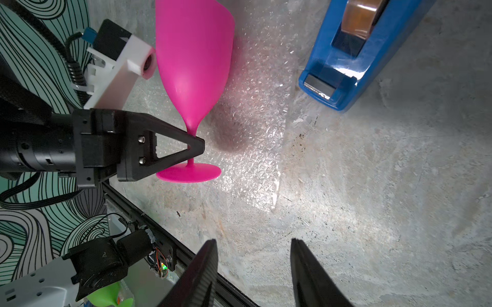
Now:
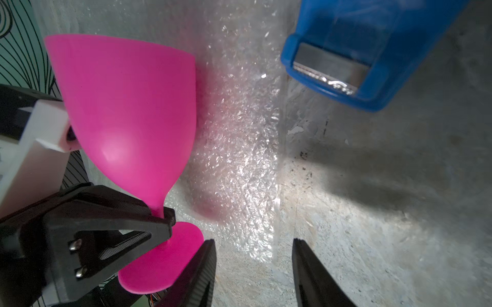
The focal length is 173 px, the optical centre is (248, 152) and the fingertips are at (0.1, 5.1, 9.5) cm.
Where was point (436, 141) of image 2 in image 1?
[369, 131]
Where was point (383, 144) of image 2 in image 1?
[345, 132]
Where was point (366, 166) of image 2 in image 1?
[336, 143]
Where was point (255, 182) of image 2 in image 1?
[267, 152]
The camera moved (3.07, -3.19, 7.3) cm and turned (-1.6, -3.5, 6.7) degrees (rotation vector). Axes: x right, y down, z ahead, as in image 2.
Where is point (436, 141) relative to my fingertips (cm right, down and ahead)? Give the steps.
In image 1: (369, 131)
Lens distortion: small
With the camera's turn undone = (369, 131) rotated by (1.6, 3.5, -6.7) degrees = (382, 110)
Parallax in x = 382 - 436 = -54 px
Pixels from centre = 382 - 248 = 134 px
Depth = (focal length · move right - pixels from centre · move ahead) / parallax = (173 · 3.07 - 134 · 7.3) / (-54) = (531.11 - 978.2) / (-54) = -447.09 / (-54) = 8.3 cm
Right of the camera = (x - centre x) · depth / focal length = (436 - 248) · 8.3 / 173 = 9.0 cm
Down from the camera = (y - centre y) · depth / focal length = (141 - 152) · 8.3 / 173 = -0.5 cm
From the fingertips = (right, down, depth) - fingertips = (9.0, -0.5, 8.3) - (0.1, 5.1, 9.5) = (8.9, -5.6, -1.2) cm
If I closed now, would that point be between the fingertips? no
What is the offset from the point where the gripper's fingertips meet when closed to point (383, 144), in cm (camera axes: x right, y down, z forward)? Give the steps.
In image 1: (345, 132)
Lens distortion: small, but non-square pixels can throw off triangulation
Estimated depth ≈ 9.4 cm
Right of the camera = (x - centre x) · depth / focal length = (383 - 248) · 9.4 / 173 = 7.3 cm
Down from the camera = (y - centre y) · depth / focal length = (144 - 152) · 9.4 / 173 = -0.4 cm
From the fingertips = (right, down, depth) - fingertips = (7.3, -0.4, 9.4) - (0.1, 5.1, 9.5) = (7.2, -5.5, -0.1) cm
If I closed now, would that point be between the fingertips? no
